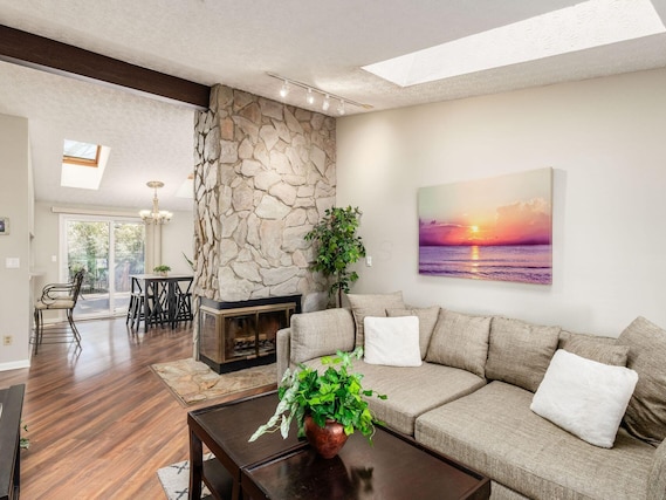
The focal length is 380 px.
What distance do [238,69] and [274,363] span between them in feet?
9.78

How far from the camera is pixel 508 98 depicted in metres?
3.09

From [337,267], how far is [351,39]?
2229 mm

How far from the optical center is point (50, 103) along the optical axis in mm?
3887

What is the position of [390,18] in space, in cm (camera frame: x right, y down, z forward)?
(34, -138, 229)

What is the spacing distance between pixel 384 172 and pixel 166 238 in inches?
210

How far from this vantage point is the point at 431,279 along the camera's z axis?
3.60m

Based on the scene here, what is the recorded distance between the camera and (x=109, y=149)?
522 cm

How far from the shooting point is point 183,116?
14.6 ft

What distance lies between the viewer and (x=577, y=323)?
2.78 m

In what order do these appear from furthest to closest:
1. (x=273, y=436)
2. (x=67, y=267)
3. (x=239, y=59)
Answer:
(x=67, y=267)
(x=239, y=59)
(x=273, y=436)

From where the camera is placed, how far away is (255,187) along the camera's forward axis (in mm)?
3962

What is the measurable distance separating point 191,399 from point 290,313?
1437 mm

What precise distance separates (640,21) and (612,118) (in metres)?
0.63

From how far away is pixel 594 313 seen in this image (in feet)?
8.88

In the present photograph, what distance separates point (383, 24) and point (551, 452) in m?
2.46

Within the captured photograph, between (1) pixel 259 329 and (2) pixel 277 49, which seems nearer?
(2) pixel 277 49

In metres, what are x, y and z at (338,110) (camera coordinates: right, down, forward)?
(0.06, -1.50, 4.13)

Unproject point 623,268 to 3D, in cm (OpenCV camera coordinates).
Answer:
(190, 12, 259)

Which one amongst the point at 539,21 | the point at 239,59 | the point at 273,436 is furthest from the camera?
the point at 239,59

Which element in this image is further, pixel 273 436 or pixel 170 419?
pixel 170 419

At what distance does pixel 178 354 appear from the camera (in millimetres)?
4570

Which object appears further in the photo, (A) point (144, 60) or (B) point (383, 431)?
(A) point (144, 60)
